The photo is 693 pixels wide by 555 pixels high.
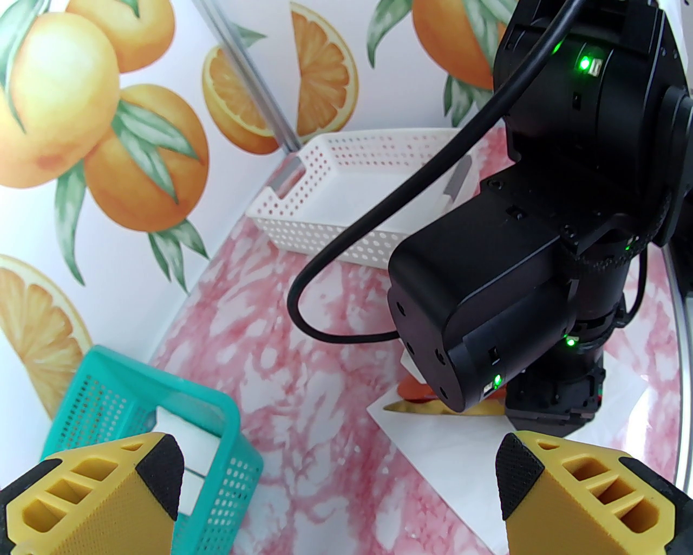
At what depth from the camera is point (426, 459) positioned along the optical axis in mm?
287

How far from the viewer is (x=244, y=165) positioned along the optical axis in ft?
2.407

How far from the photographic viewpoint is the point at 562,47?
0.274 ft

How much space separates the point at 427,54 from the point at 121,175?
22.49 inches

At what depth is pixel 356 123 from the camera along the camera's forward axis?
745 mm

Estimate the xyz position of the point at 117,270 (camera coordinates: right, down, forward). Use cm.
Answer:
(-35.4, -1.4, 50.8)

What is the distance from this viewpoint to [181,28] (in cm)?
53.5

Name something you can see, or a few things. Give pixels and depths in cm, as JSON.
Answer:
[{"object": "napkin", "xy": [433, 455], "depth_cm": 28.7}]

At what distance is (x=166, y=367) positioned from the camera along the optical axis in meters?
0.508

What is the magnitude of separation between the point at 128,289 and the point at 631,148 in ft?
2.060

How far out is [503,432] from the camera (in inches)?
10.72

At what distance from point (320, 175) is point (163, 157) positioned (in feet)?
0.931

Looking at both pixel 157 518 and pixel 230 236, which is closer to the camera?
pixel 157 518

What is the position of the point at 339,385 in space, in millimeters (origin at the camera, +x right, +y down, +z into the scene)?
(2, 111, 376)

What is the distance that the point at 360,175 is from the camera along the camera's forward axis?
2.010ft

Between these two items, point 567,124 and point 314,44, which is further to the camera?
point 314,44

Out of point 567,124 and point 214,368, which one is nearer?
point 567,124

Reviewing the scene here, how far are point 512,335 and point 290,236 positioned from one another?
417 millimetres
